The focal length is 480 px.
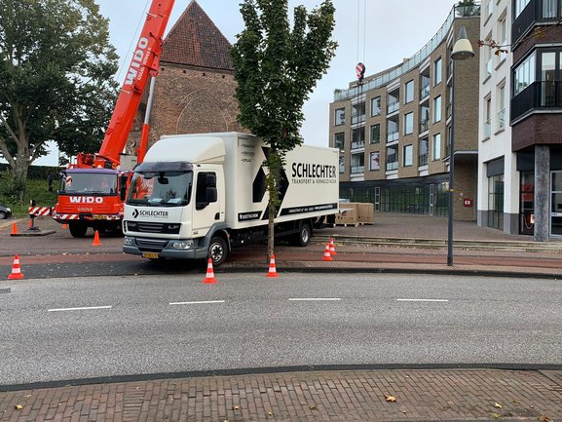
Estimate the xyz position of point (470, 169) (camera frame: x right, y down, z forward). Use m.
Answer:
(14.37, -3.17, 36.24)

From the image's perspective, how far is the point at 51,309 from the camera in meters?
7.96

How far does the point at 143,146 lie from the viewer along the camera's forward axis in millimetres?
22584

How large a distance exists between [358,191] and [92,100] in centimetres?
3238

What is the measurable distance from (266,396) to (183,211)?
25.3ft

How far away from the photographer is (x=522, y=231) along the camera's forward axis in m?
22.3

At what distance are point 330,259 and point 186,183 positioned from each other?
16.9 ft

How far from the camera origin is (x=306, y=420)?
383 centimetres

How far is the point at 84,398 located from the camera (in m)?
4.27

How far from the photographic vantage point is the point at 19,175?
42242 mm

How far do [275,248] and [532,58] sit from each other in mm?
13443

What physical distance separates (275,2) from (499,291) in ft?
30.0

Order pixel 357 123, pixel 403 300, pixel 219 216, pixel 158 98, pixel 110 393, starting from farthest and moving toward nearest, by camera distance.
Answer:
1. pixel 357 123
2. pixel 158 98
3. pixel 219 216
4. pixel 403 300
5. pixel 110 393

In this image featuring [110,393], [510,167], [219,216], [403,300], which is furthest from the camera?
[510,167]

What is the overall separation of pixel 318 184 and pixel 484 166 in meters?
15.3

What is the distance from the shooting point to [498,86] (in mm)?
25191

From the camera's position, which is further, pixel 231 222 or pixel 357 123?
pixel 357 123

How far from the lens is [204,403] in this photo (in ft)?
13.5

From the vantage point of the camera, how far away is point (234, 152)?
12986 mm

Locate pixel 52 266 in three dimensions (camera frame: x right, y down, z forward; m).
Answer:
(-5.99, 1.45, 12.54)

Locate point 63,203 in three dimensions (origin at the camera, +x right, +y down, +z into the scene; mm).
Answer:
(-8592, -309, 18962)

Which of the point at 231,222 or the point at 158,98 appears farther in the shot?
the point at 158,98
